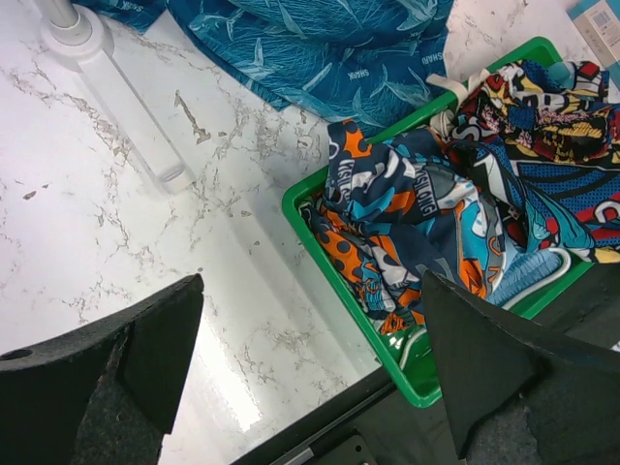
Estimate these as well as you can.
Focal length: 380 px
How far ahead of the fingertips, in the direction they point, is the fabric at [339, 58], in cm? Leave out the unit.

35

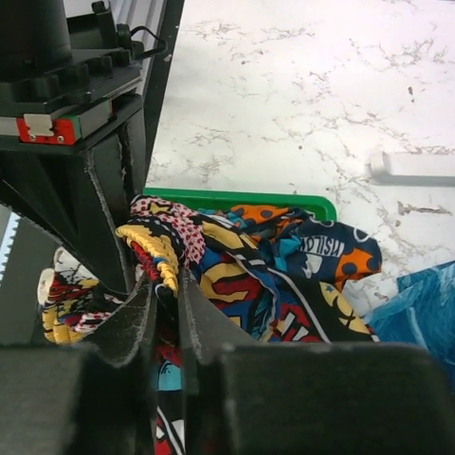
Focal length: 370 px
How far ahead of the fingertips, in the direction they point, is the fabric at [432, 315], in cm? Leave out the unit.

10

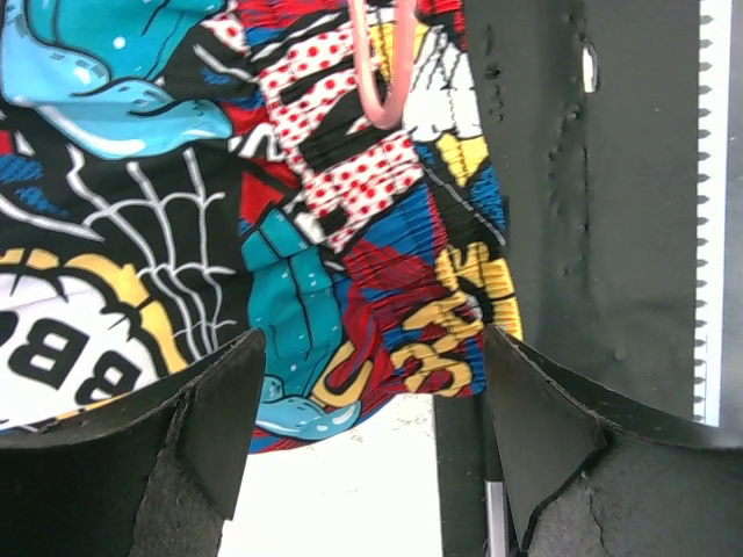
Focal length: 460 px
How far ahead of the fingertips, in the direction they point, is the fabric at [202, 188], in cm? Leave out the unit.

4

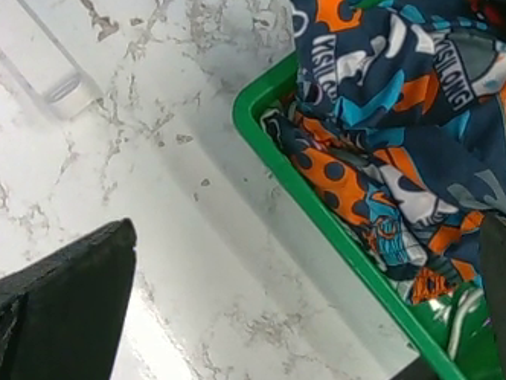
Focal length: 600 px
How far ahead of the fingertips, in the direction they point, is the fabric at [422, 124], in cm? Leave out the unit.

16

